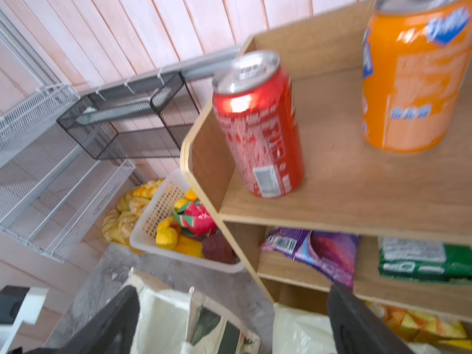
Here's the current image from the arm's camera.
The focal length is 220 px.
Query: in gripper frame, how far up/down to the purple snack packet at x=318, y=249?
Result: Move 134 millimetres down.
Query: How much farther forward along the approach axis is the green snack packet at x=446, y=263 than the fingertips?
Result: The green snack packet at x=446, y=263 is 107 millimetres ahead.
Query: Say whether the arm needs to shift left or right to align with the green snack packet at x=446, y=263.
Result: From what I can see, right.
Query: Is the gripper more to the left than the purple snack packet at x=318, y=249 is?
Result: Yes
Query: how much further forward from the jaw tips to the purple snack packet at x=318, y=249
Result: 154 millimetres in the pointing direction.
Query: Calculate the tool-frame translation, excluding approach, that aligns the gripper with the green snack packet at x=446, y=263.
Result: Move the gripper 233 millimetres right and 105 millimetres down.
